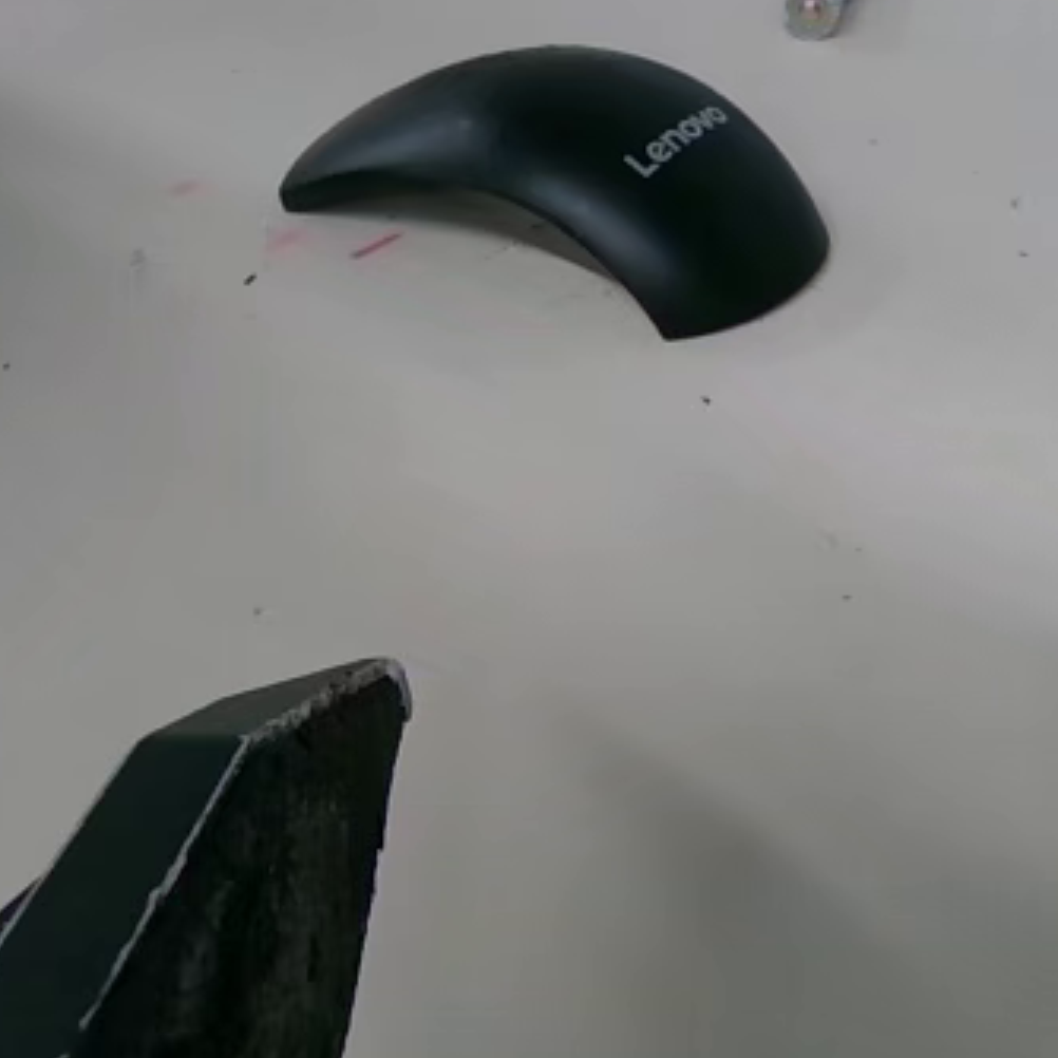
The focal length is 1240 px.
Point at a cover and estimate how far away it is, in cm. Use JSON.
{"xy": [571, 172], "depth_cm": 21.3}
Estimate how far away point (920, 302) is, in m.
0.22
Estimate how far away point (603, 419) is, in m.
0.20
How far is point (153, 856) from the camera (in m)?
0.06
